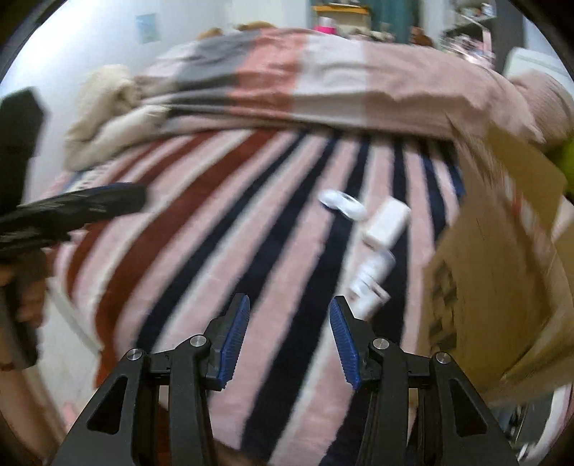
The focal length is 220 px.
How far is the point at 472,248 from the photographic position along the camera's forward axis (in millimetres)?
107

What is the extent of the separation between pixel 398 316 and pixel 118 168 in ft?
2.132

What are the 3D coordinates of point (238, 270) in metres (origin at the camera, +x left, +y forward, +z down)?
(0.050, 0.230, 0.027)

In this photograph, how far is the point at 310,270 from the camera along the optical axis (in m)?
0.227

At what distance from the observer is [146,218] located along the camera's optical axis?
29.2 centimetres

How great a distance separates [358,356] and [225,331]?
53 mm

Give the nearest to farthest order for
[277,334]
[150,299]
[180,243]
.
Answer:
[277,334] → [150,299] → [180,243]

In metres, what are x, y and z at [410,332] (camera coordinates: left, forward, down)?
(-0.117, 0.173, 0.082)

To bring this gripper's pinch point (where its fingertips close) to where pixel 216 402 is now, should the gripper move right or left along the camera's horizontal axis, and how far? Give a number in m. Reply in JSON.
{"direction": "left", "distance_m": 0.059}

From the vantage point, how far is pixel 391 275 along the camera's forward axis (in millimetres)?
215

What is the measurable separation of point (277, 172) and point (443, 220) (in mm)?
269

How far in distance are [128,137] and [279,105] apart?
1.420 feet

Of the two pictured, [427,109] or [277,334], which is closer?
[277,334]

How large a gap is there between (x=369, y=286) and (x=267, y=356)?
0.112 m

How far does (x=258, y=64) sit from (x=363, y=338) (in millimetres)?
596

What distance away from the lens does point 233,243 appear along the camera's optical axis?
0.253m

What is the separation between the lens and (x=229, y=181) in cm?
33.6

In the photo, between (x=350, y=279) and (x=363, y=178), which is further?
(x=363, y=178)

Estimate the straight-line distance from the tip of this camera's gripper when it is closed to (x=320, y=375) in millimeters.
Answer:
82

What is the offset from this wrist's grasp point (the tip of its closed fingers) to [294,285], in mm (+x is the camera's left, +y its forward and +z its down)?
(-7, 87, 3)

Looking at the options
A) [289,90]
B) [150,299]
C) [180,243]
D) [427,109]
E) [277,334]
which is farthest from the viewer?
[289,90]

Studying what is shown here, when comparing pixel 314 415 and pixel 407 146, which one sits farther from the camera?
pixel 407 146

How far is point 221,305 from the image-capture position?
0.204 metres

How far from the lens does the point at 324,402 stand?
142 millimetres

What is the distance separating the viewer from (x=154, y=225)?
10.99 inches

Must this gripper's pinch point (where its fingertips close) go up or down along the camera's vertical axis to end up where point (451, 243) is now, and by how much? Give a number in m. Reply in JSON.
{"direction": "up", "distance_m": 0.037}

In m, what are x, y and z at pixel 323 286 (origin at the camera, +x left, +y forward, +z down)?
(-0.037, 0.213, 0.041)
